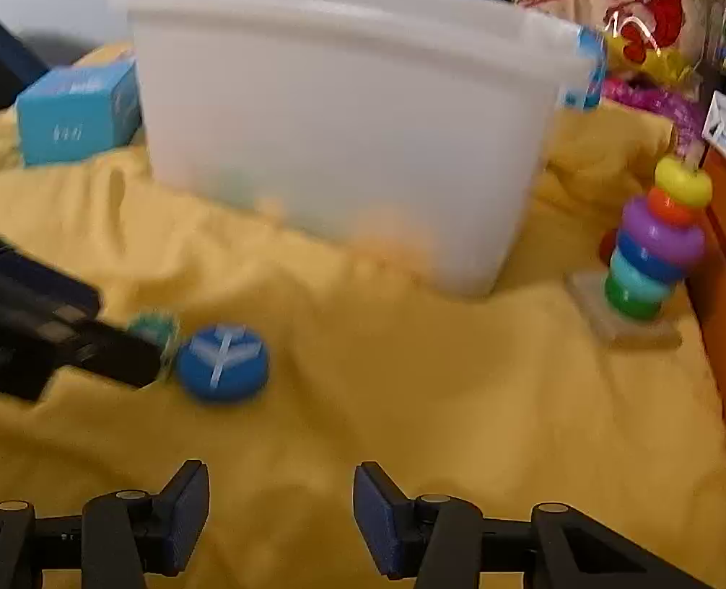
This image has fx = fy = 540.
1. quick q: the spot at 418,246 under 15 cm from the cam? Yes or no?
No
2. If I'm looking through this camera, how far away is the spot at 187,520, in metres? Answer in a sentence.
Seen from the camera, the spot at 187,520 lies at a depth of 0.097 m.
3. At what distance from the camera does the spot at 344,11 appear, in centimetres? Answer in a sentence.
The camera sees the spot at 344,11 at a depth of 21.4 cm.
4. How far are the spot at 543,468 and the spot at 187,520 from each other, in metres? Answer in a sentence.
The distance from the spot at 543,468 to the spot at 187,520 is 0.147 m.
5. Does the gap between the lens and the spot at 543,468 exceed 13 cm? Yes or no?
Yes
